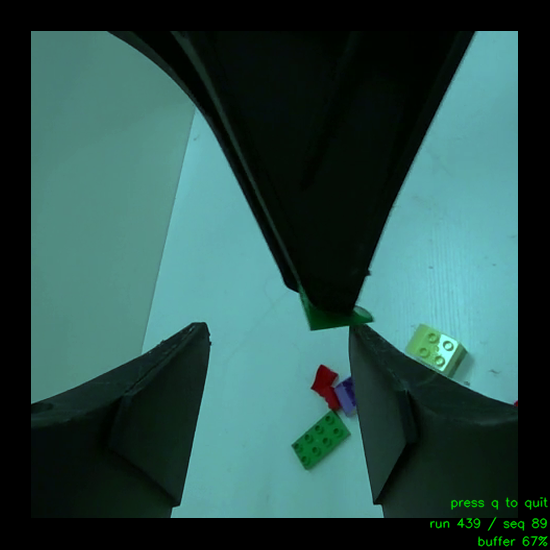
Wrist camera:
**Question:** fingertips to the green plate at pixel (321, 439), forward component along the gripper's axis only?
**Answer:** 67 millimeters along the approach axis.

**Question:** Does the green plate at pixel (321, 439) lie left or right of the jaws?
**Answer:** That's right.

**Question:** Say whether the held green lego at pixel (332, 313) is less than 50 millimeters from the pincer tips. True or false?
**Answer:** True

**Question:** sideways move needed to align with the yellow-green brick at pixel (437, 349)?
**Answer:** Roughly 142 millimeters to the right.

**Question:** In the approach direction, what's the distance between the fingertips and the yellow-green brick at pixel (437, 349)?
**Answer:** Estimated 111 millimeters.

